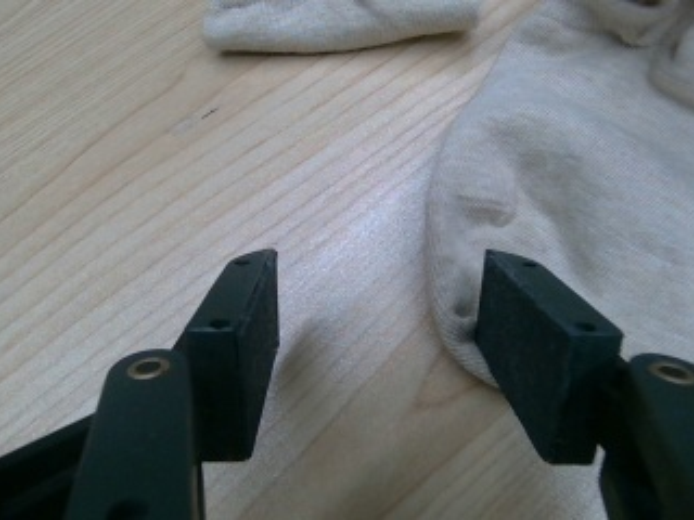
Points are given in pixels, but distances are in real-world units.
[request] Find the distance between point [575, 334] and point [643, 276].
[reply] 1.5 in.
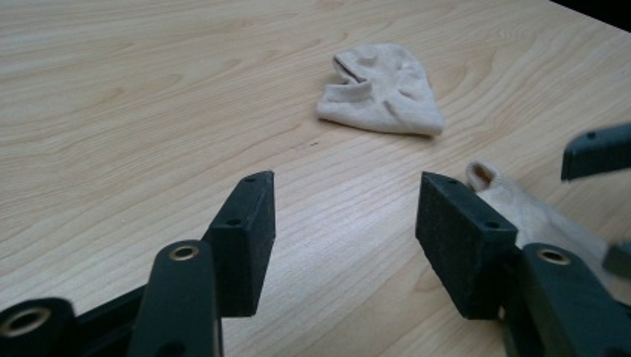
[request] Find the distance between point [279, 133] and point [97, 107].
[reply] 4.8 in.
